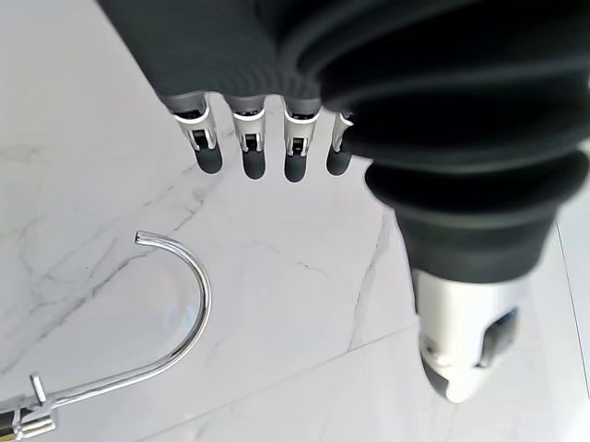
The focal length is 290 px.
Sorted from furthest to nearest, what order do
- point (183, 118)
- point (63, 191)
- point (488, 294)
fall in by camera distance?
point (63, 191) > point (183, 118) > point (488, 294)

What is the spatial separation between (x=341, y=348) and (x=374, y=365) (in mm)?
124

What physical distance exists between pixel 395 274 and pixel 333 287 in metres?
0.241

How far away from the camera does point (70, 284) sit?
1.535ft

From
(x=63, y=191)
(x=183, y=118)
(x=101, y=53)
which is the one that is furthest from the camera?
(x=101, y=53)

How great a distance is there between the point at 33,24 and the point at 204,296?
0.565 m

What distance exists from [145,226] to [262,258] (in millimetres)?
238

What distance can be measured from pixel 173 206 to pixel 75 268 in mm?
189

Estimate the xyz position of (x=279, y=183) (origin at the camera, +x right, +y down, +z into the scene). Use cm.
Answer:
(-4.9, -12.9, 68.8)

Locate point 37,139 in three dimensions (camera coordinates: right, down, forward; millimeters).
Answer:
(-435, -162, 473)

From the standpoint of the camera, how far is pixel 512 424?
3.508 feet

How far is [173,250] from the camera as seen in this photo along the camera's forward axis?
45.6 centimetres

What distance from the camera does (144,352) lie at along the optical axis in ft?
1.665

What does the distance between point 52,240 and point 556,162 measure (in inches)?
23.93

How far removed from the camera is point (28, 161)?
1.516 ft

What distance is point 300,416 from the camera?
633 mm

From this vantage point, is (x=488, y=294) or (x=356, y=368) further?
(x=356, y=368)

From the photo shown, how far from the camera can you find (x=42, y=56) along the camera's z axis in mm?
493

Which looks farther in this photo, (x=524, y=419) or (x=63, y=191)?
(x=524, y=419)

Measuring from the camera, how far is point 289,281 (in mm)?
663

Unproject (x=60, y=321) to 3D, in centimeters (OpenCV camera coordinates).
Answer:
(-37.9, 13.4, 45.4)

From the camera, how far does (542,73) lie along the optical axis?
4.5 centimetres
